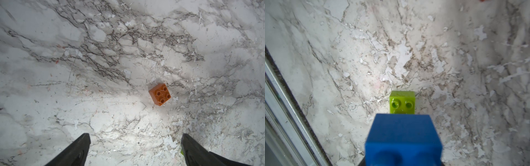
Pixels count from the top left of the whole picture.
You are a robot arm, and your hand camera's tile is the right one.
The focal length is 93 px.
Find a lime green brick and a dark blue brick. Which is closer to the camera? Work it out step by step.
Lime green brick: at (402, 103), depth ~ 11.0 cm
Dark blue brick: at (403, 138), depth ~ 6.0 cm
Compare the depths: 6.0 < 11.0
Answer: dark blue brick
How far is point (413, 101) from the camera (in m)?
0.109
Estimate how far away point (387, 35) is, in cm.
11.3
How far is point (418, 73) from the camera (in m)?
0.121
